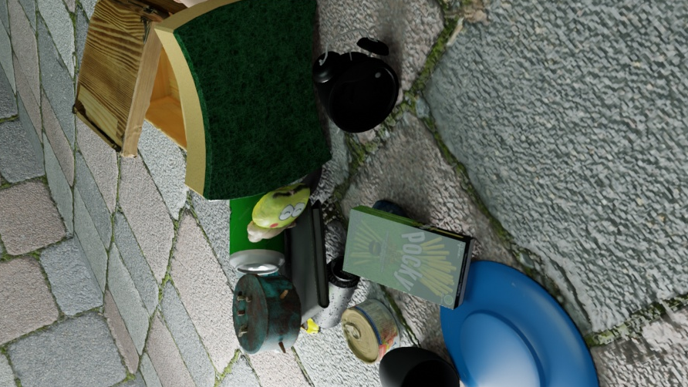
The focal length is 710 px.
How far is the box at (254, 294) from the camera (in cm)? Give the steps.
Opposite edges: (252, 248), (256, 352)
True span: about 19.0 cm
Span in the image = sqrt((256 - 252)^2 + (352 - 248)^2) = 104 px
Depth = focal length * true span / span in the image = 710 * 19.0 / 104 = 129.7 cm
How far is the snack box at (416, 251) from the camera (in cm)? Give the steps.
Opposite edges: (346, 239), (467, 274)
True span: about 14.7 cm
Span in the image = sqrt((467 - 346)^2 + (274 - 239)^2) = 126 px
Depth = focal length * true span / span in the image = 710 * 14.7 / 126 = 82.8 cm
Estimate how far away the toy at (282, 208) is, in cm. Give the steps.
Opposite edges: (247, 232), (309, 188)
True span: about 10.9 cm
Span in the image = sqrt((309 - 247)^2 + (232 - 188)^2) = 76 px
Depth = focal length * true span / span in the image = 710 * 10.9 / 76 = 101.8 cm
